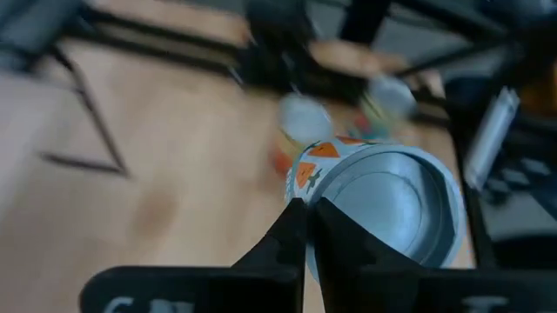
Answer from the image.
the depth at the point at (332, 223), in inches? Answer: Depth: 3.2 in.
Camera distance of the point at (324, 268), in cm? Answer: The point at (324, 268) sits about 8.3 cm away.
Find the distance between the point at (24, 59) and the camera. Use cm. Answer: Depth: 44.1 cm.
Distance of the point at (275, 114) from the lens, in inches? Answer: It's 18.8 in away.
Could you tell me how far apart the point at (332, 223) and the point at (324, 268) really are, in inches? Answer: About 0.5 in.
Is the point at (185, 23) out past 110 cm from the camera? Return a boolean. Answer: False
